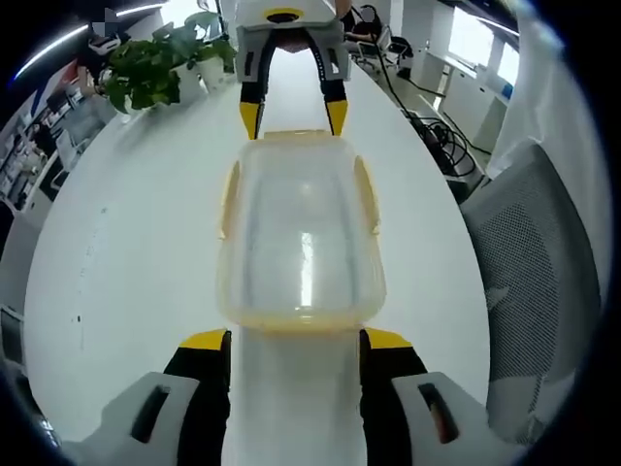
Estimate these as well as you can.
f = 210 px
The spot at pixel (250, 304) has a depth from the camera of 181 mm.
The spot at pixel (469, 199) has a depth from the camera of 232 mm.
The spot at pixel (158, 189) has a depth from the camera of 264 mm.
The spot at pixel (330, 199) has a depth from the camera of 229 mm.
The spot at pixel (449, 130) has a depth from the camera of 403 mm.
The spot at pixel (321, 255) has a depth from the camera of 196 mm.
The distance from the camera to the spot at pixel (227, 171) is 271 mm.
